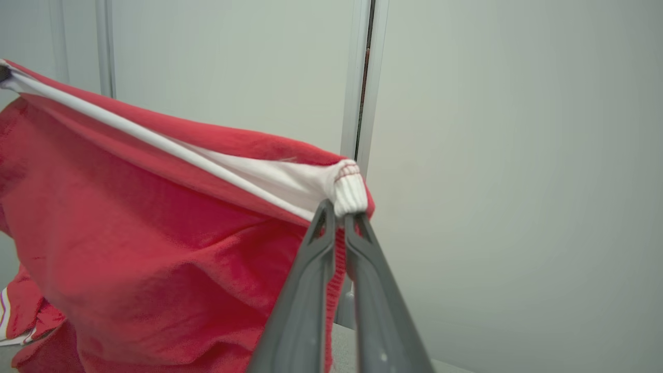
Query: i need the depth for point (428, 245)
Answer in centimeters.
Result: 57.5 centimeters
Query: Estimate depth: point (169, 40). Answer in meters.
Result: 0.664 meters
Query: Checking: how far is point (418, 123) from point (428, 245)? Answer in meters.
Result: 0.271 meters
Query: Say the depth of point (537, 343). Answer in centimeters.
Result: 56.5 centimeters
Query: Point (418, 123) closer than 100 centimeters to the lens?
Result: yes
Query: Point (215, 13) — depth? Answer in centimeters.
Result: 60.3 centimeters
